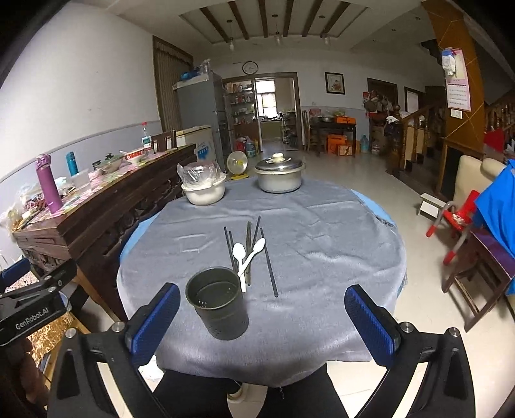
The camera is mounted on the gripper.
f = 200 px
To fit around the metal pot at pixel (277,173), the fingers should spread 19cm.
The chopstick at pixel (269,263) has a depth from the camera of 43cm.
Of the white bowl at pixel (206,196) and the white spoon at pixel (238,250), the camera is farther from the white bowl.
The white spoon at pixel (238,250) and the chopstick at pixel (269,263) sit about 8cm from each other.
